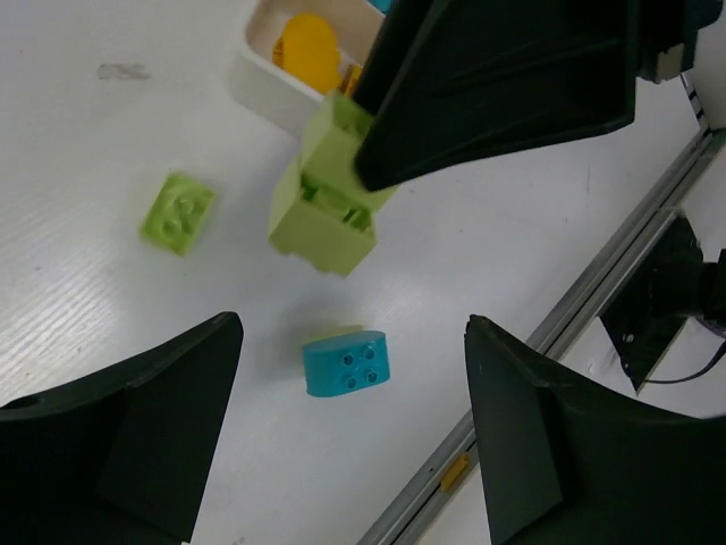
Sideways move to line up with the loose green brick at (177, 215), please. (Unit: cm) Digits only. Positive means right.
-11.5
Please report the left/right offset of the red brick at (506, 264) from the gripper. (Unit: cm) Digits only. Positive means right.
Red brick not visible.
